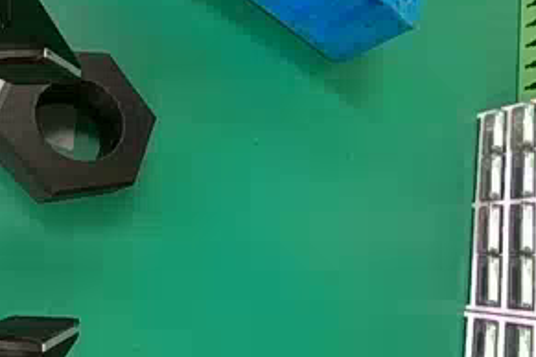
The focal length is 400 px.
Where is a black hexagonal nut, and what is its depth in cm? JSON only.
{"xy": [58, 177], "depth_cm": 22.6}
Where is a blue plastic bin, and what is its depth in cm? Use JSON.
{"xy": [349, 11], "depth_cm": 37.3}
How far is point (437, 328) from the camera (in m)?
0.537
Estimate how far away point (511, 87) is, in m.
0.769
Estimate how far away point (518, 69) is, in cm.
80.0
